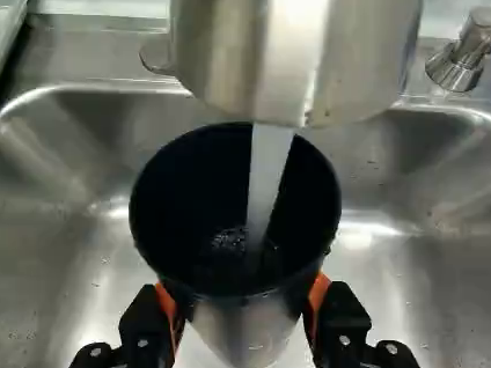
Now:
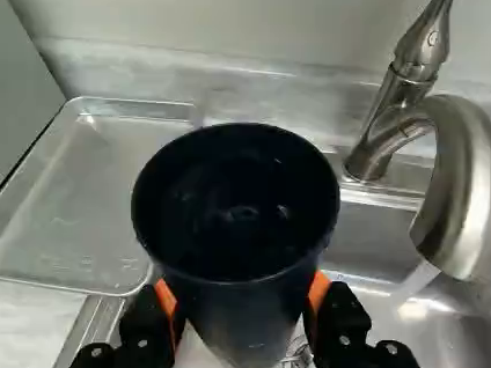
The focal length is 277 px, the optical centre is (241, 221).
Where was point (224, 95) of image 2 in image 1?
out of view
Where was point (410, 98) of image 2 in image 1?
out of view
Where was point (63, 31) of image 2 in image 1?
out of view
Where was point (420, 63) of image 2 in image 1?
out of view
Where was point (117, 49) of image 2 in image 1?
out of view
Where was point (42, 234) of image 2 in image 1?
out of view
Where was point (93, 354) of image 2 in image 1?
on the gripper
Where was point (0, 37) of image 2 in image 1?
out of view
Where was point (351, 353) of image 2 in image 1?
on the gripper
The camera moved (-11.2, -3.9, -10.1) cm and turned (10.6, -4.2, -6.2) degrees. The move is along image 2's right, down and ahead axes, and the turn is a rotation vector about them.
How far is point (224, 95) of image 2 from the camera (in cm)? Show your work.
Same point in image 1: out of view, so can't triangulate
Depth by eye ≈ 43.2 cm
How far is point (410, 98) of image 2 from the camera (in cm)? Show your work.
Same point in image 1: out of view, so can't triangulate
Depth by eye ≈ 28.3 cm
